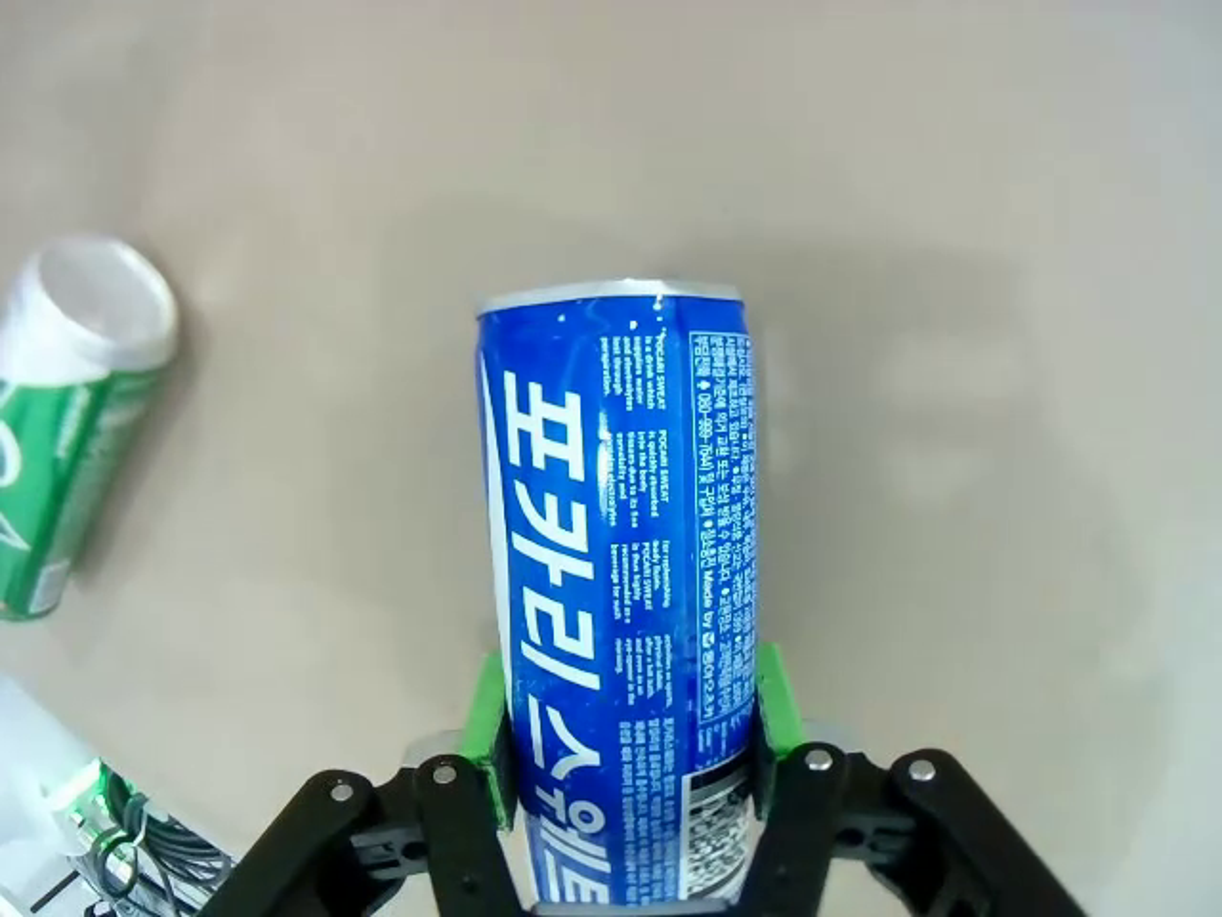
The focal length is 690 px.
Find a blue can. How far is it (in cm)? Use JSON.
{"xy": [621, 595], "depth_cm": 10.1}
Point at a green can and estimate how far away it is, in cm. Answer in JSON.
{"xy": [75, 430], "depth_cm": 14.6}
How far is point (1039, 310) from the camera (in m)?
0.131
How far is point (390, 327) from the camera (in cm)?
16.1
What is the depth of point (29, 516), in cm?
15.4
